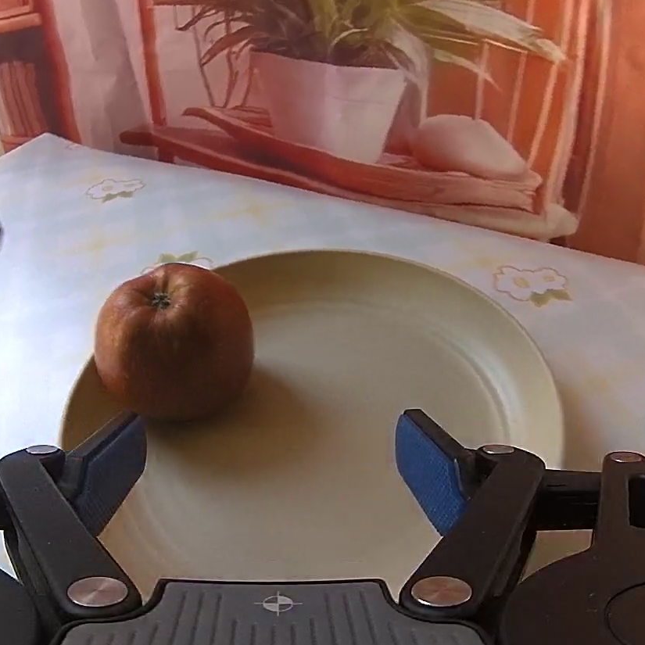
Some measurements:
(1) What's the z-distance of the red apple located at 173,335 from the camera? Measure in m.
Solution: Looks like 0.215 m.
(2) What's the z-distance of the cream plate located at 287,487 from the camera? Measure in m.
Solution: Looks like 0.212 m.
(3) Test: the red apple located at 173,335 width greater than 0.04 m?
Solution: yes
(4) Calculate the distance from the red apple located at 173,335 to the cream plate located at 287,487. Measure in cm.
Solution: Roughly 7.1 cm in a straight line.
